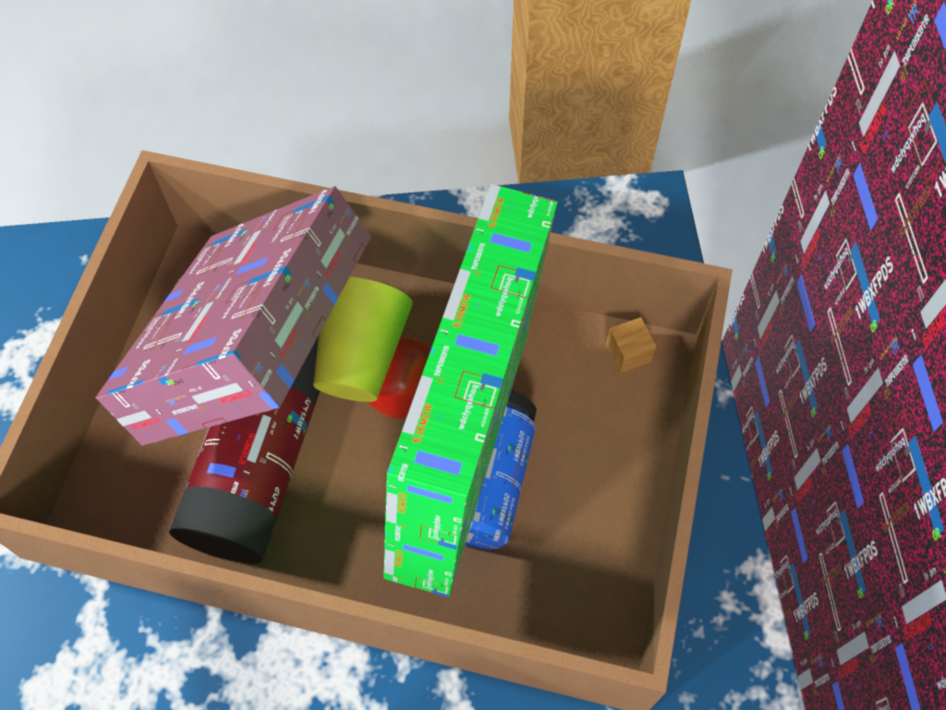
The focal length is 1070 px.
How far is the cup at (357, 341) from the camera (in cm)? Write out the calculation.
Real size ≈ 11.0 cm
Edges: (337, 396), (379, 283)
Apparent size = √((379 − 337)² + (396 − 283)²) = 121 px
Distance = focal length × real size ÷ apparent size = 1070 × 11.0 ÷ 121 = 97.3 cm
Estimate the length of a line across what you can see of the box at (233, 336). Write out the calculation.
Real size ≈ 27.1 cm
Edges: (159, 440), (338, 191)
Apparent size = √((338 − 159)² + (440 − 191)²) = 307 px
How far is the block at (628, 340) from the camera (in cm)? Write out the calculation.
Real size ≈ 4.7 cm
Edges: (622, 323), (638, 366)
Apparent size = √((638 − 622)² + (366 − 323)²) = 46 px
Distance = focal length × real size ÷ apparent size = 1070 × 4.7 ÷ 46 = 109.3 cm
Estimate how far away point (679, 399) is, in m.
1.081
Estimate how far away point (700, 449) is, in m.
0.931
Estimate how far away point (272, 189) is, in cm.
106.6
